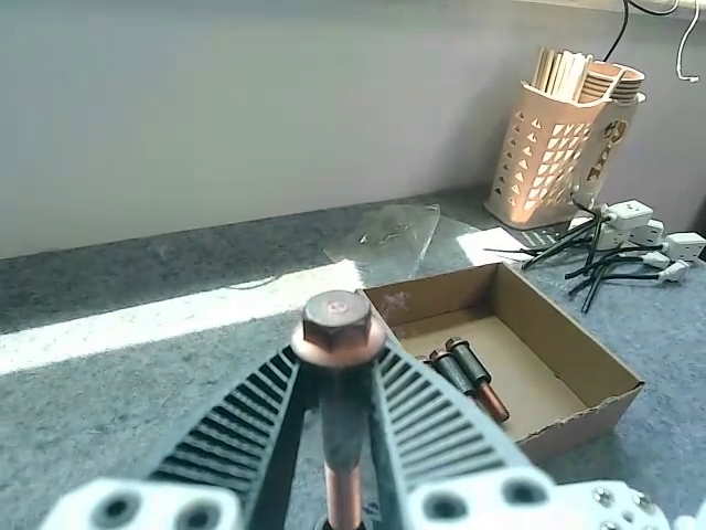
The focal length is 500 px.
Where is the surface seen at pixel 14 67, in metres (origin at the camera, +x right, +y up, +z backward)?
(-0.252, 0.146, -0.369)

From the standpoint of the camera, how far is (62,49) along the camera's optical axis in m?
0.38

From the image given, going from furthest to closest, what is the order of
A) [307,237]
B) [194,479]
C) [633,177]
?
[633,177], [307,237], [194,479]

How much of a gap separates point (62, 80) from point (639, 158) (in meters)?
0.82

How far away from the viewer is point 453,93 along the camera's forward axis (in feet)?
1.93

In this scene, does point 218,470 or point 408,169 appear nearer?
point 218,470

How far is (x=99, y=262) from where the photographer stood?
45.4 centimetres

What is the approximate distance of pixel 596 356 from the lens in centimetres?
37.2

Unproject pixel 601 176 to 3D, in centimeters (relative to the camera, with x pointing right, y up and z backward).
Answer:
(31.7, 11.2, -63.6)

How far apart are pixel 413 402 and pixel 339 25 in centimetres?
45.5

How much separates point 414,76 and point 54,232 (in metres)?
0.39

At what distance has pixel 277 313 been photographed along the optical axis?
42.8 centimetres

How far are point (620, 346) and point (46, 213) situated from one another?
0.52m

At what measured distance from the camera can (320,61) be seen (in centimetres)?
48.4

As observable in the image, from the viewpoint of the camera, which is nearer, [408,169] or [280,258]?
[280,258]

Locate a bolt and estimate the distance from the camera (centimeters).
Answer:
(339,320), 10.9 centimeters

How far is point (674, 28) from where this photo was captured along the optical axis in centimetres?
68.6

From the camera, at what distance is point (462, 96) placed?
1.963 ft
